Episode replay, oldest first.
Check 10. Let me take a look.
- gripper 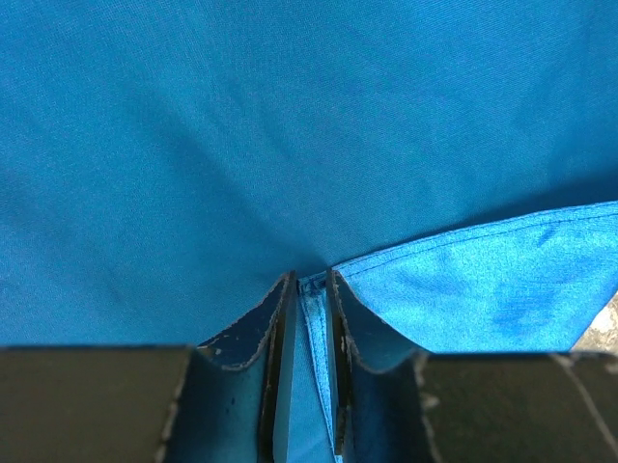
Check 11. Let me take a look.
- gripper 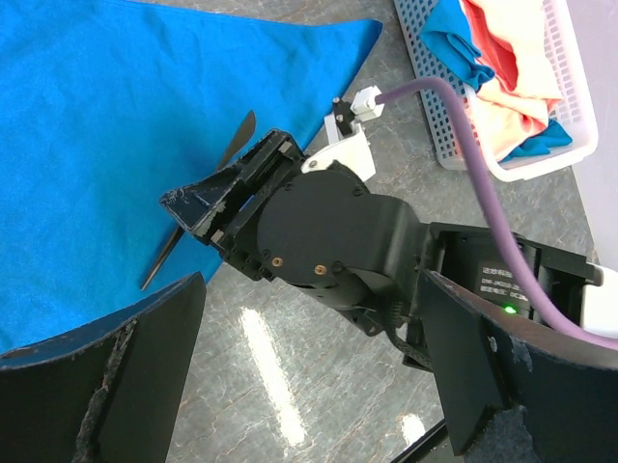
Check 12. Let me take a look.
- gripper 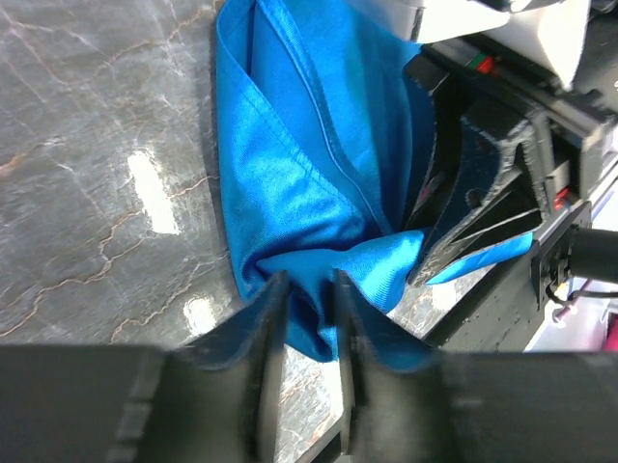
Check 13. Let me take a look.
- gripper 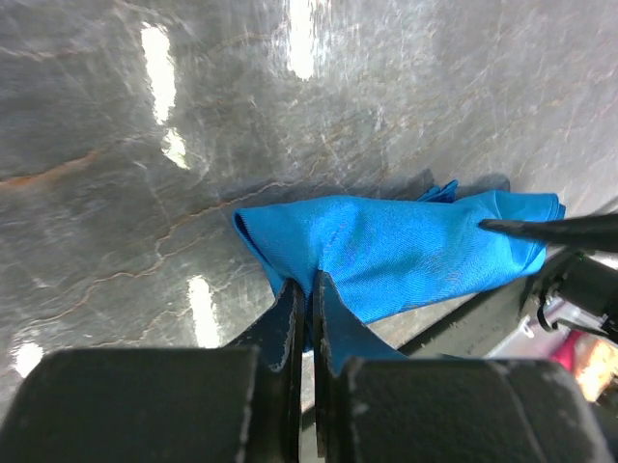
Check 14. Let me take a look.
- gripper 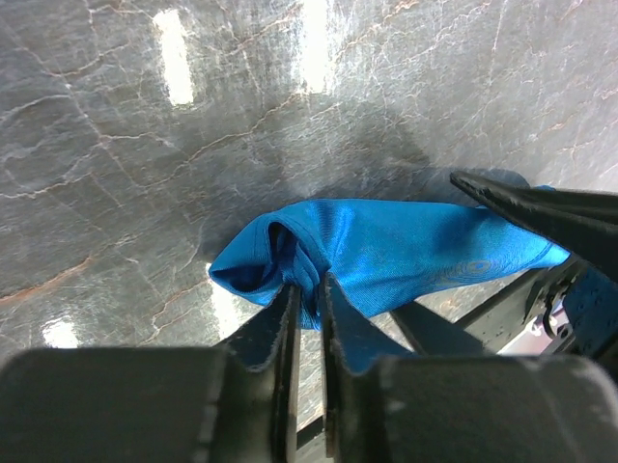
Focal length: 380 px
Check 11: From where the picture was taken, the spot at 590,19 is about 64 centimeters away.
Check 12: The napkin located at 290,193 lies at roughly 17 centimeters from the camera.
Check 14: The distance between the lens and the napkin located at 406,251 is 17 centimeters.
